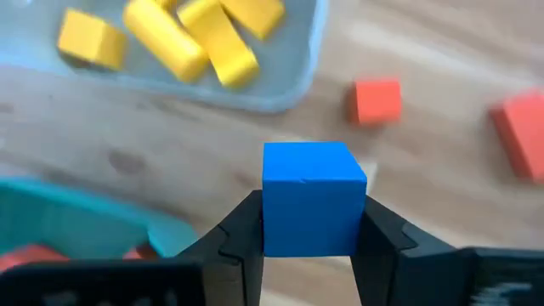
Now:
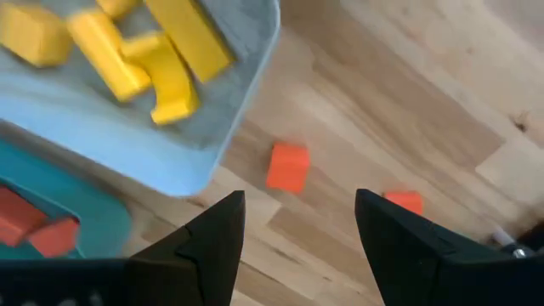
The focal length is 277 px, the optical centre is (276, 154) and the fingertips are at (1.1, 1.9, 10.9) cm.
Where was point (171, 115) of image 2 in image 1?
[237, 67]
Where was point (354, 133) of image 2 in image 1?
[424, 52]
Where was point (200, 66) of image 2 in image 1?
[251, 17]
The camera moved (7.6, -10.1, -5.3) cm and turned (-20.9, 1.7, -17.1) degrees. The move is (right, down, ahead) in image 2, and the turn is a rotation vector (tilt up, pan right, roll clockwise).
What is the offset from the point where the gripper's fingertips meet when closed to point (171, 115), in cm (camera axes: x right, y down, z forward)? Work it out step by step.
Same point in image 1: (237, 67)
Lens distortion: small
Corrected for the turn = (237, 67) rotated by (20.9, -1.7, 17.1) degrees = (270, -76)
Disparity in y = -76 - 115 = -191 px
Pixels from centre = -76 - 154 = -230 px
Depth = (focal length × move down - pixels from centre × move ahead) / disparity = (277 × (-10.1) - (-230) × (-5.3)) / (-191) = (-2797.7 - 1219) / (-191) = -4016.7 / (-191) = 21.0 cm
Right of the camera = (x - centre x) × depth / focal length = (171 - 276) × 21.0 / 277 = -8.0 cm
Down from the camera = (y - centre y) × depth / focal length = (115 - 154) × 21.0 / 277 = -3.0 cm
Offset = (right, down, depth) - fingertips = (-8.0, -3.0, 21.0) - (1.1, 1.9, 10.9) = (-9.1, -4.9, 10.1) cm
Between the fingers? no
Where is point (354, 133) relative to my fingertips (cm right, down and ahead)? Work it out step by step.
Same point in image 1: (424, 52)
Lens distortion: small
Corrected for the turn = (424, 52) rotated by (20.9, -1.7, 17.1) degrees = (486, -20)
Disparity in y = -20 - 133 = -153 px
Pixels from centre = -20 - 154 = -174 px
Depth = (focal length × move down - pixels from centre × move ahead) / disparity = (277 × (-10.1) - (-174) × (-5.3)) / (-153) = (-2797.7 - 922.2) / (-153) = -3719.9 / (-153) = 24.3 cm
Right of the camera = (x - centre x) × depth / focal length = (354 - 276) × 24.3 / 277 = 6.8 cm
Down from the camera = (y - centre y) × depth / focal length = (133 - 154) × 24.3 / 277 = -1.8 cm
Offset = (right, down, depth) - fingertips = (6.8, -1.8, 24.3) - (1.1, 1.9, 10.9) = (5.7, -3.7, 13.4) cm
Between the fingers? no
